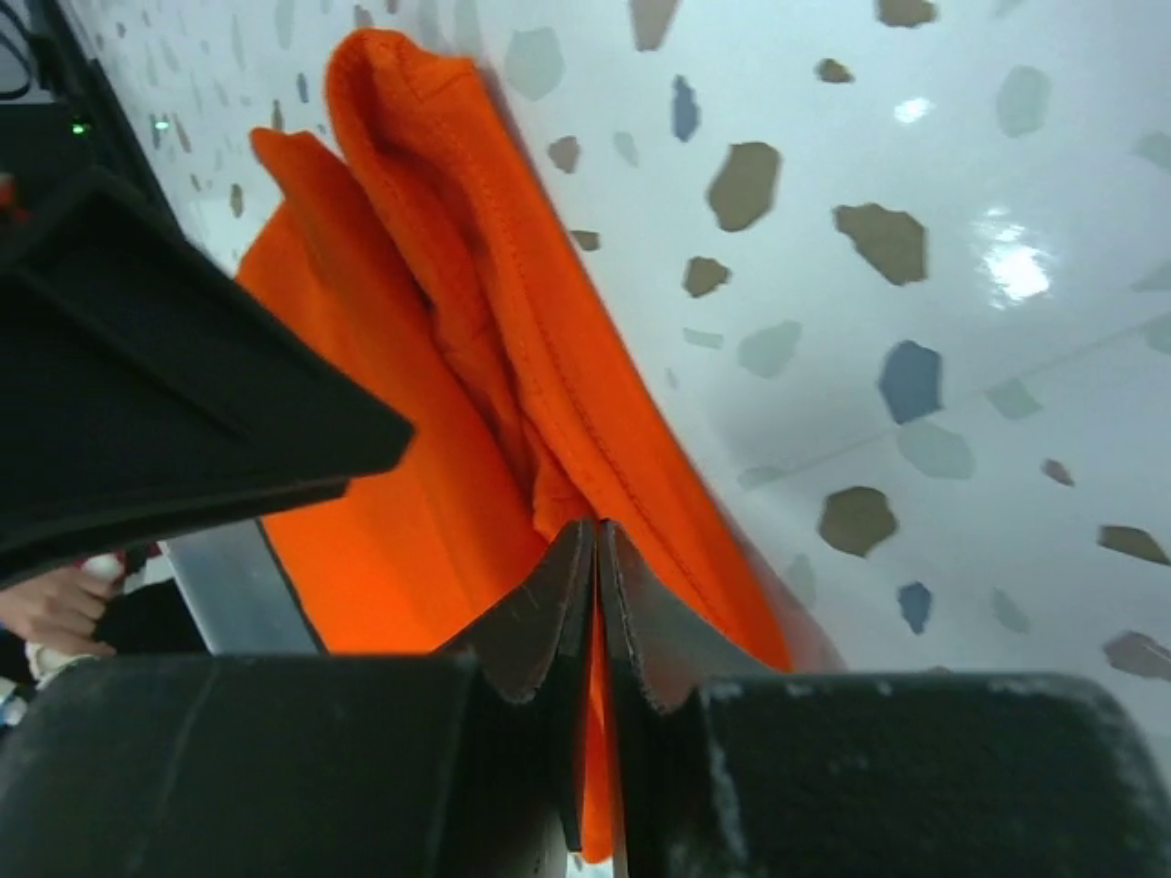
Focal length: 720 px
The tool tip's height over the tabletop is 3.8 cm.
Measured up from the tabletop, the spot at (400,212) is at 2.3 cm.
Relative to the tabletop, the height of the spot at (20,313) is 11.1 cm.
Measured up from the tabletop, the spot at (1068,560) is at 0.0 cm.
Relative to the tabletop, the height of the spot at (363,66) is 2.2 cm.
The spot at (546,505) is 1.6 cm above the tabletop.
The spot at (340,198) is 2.8 cm above the tabletop.
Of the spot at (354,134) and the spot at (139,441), the spot at (139,441) is higher.
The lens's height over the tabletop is 12.5 cm.
